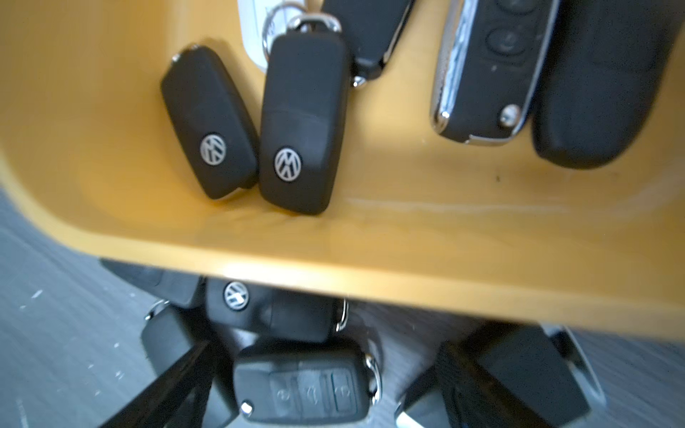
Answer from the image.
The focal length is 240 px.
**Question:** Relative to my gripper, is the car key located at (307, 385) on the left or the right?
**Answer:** Looks like left.

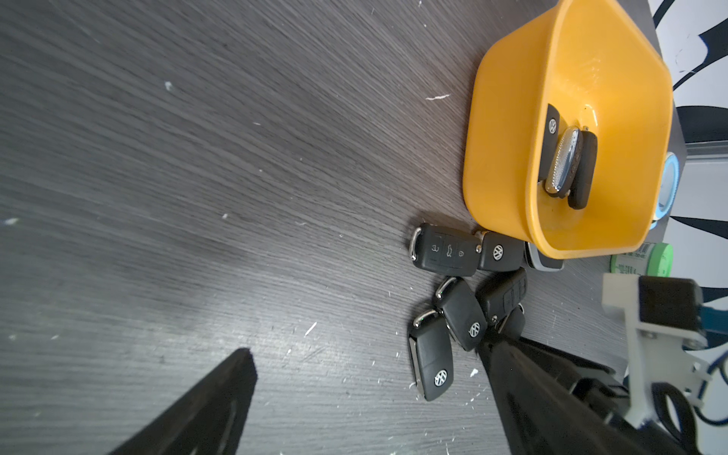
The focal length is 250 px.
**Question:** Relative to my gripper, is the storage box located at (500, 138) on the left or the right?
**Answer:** Looks like right.

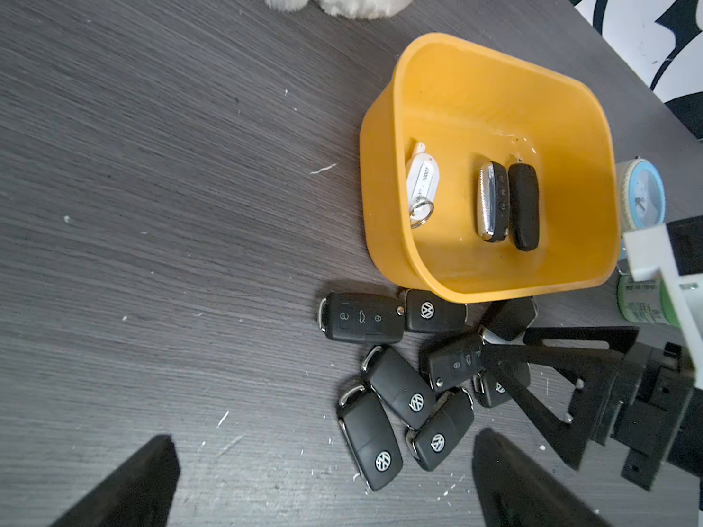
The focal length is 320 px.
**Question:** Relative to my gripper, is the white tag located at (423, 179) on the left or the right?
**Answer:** Looks like right.

